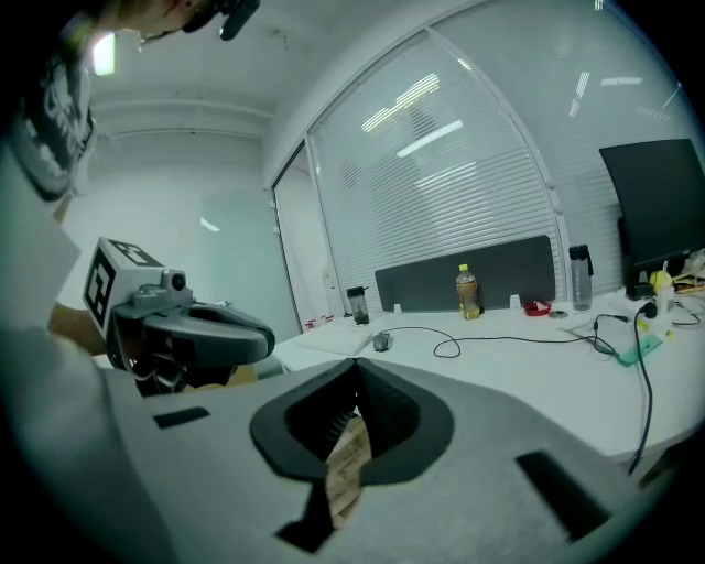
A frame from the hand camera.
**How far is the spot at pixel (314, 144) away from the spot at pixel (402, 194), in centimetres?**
The distance is about 102.7cm.

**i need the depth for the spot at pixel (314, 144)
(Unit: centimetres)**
About 119.3cm from the camera.

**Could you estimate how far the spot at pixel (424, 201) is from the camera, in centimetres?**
71.0cm, roughly.

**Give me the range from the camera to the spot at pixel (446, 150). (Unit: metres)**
I'd say 0.580m.

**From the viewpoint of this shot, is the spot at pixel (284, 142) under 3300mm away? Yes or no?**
Yes

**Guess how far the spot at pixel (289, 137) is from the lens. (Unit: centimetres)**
It's roughly 140.0cm from the lens.

